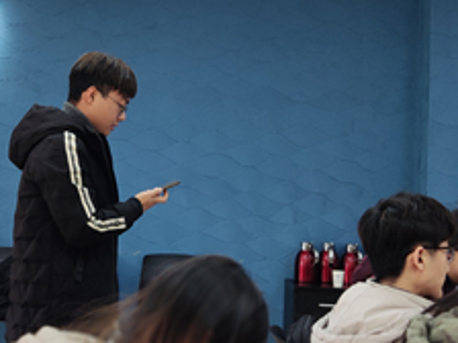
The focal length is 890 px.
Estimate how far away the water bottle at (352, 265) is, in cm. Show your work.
Opposite edges: (350, 243), (349, 287)
True size ≈ 27.3 cm
Apparent size = √((350 - 349)² + (287 - 243)²) = 44 px
Distance = focal length × true size / apparent size = 890 × 27.3 / 44 = 552.2 cm
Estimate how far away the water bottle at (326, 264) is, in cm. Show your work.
Opposite edges: (329, 242), (325, 286)
True size ≈ 27.4 cm
Apparent size = √((329 - 325)² + (286 - 242)²) = 44 px
Distance = focal length × true size / apparent size = 890 × 27.4 / 44 = 554.2 cm
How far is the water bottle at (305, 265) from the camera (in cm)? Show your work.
Opposite edges: (306, 241), (305, 284)
True size ≈ 26.9 cm
Apparent size = √((306 - 305)² + (284 - 241)²) = 43 px
Distance = focal length × true size / apparent size = 890 × 26.9 / 43 = 556.8 cm
